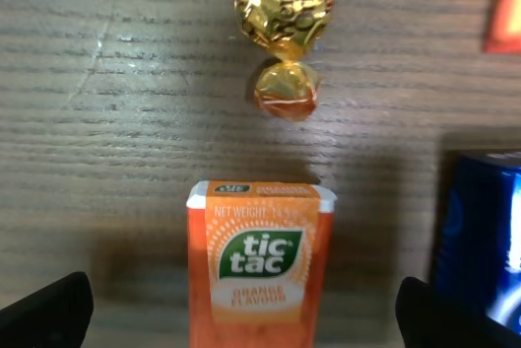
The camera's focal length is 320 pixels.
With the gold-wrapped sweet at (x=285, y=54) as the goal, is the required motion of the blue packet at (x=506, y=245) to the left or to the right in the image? left
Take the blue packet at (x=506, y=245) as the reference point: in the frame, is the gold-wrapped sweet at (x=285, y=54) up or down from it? up
